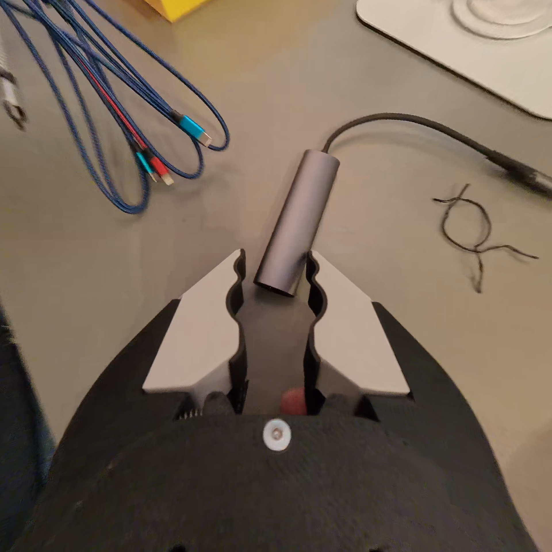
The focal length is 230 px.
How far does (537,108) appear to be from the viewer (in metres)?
0.179

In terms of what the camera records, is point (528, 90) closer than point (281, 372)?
No

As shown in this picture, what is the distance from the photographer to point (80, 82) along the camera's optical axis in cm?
24.3

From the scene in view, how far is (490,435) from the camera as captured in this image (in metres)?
0.127

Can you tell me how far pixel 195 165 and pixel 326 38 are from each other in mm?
185

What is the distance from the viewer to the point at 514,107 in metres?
0.186

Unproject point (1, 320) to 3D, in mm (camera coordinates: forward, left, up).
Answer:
(197, 234, -38)

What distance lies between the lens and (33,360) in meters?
0.165

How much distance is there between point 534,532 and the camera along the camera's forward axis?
11.4 centimetres

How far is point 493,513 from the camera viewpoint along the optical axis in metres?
0.043

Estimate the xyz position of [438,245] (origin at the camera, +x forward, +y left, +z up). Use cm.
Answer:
(16.0, -11.3, 2.1)

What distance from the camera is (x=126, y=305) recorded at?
17.0 centimetres

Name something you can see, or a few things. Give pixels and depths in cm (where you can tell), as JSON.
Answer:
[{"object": "black cable", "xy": [418, 119]}, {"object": "black wire tie", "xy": [469, 227]}, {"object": "grey hub", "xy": [298, 221], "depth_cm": 15.7}]

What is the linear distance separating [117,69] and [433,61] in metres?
0.257

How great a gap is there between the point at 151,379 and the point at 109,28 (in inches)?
15.75

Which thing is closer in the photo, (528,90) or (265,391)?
(265,391)

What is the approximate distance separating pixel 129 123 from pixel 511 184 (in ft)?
0.905
